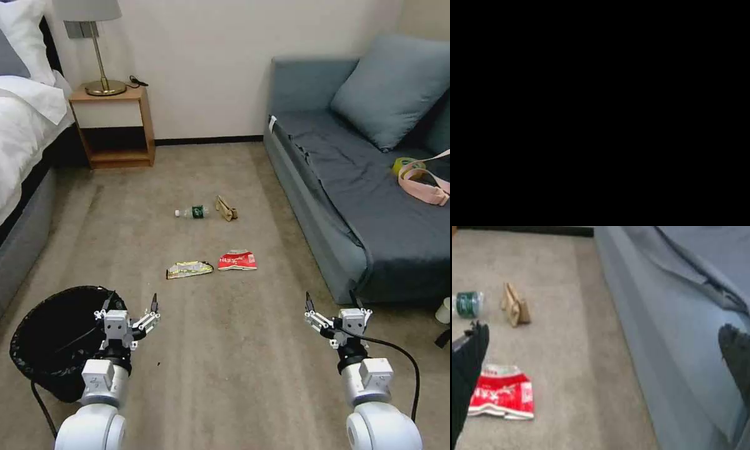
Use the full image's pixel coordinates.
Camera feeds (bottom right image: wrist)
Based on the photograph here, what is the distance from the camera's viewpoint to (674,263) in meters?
0.517

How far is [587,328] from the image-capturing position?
0.968 meters

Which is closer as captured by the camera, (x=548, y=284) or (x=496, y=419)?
(x=496, y=419)

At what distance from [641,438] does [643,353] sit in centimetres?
16.2

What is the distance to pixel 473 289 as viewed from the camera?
1077 mm

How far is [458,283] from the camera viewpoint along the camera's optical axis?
1.104 m

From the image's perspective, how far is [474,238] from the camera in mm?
1524

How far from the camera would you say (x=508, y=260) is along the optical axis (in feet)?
4.426

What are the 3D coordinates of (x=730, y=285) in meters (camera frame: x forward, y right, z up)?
(0.411, 0.182, 0.056)

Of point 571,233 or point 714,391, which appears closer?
point 714,391

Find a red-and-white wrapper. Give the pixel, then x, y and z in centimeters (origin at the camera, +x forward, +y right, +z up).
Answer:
(502, 393), at (65.1, -23.1, -9.8)

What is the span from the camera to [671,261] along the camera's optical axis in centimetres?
53.0

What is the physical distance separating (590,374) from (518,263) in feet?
2.397

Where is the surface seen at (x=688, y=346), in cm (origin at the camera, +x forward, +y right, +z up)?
(44.0, 13.2, -1.0)

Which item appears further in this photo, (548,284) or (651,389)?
(548,284)

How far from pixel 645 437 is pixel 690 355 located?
26.0cm

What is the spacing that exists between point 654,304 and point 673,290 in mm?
86

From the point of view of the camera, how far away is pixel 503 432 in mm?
599
